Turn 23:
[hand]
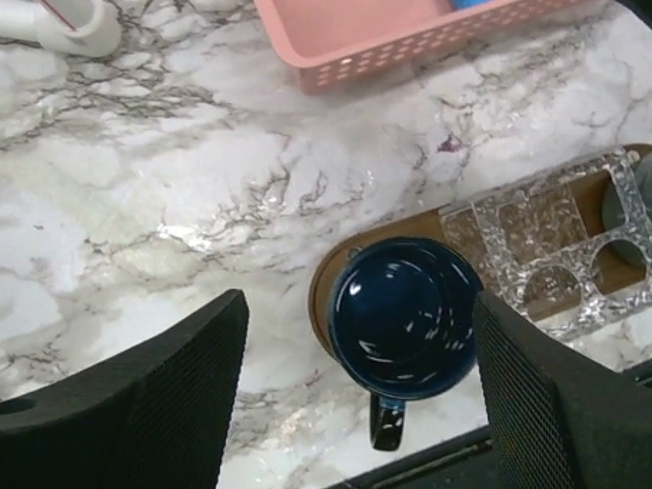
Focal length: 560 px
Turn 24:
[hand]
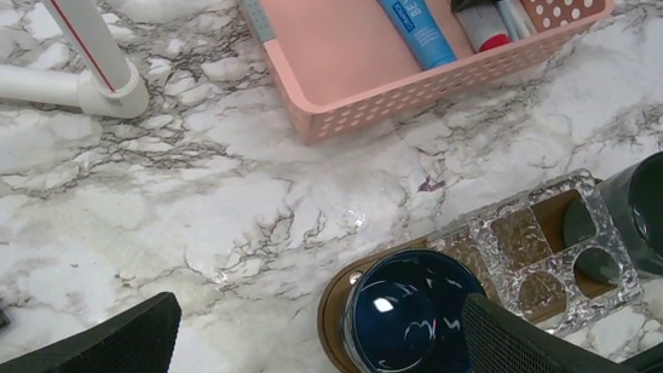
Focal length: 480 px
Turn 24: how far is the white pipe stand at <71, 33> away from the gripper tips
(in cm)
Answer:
Approximately 24.6 cm
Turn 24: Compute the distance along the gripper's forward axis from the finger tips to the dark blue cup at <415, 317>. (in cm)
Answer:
Approximately 11.0 cm
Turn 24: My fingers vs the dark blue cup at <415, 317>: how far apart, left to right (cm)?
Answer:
6.4 cm right
